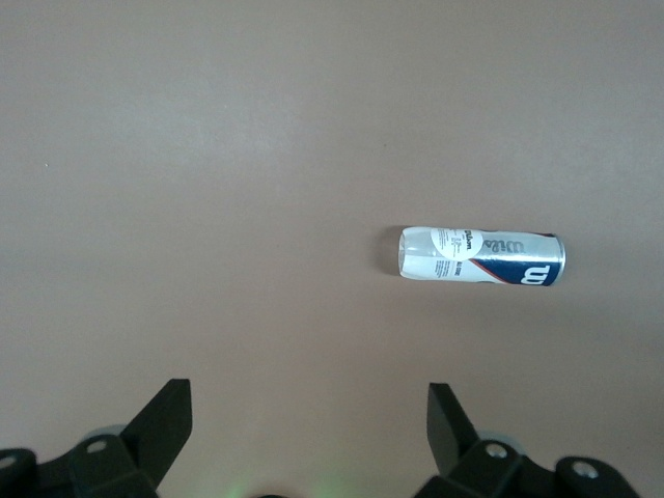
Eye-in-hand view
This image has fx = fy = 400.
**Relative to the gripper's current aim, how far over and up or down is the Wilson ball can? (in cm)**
20.5 centimetres right; 2.6 centimetres up

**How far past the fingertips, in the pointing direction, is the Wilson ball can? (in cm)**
about 37.1 centimetres

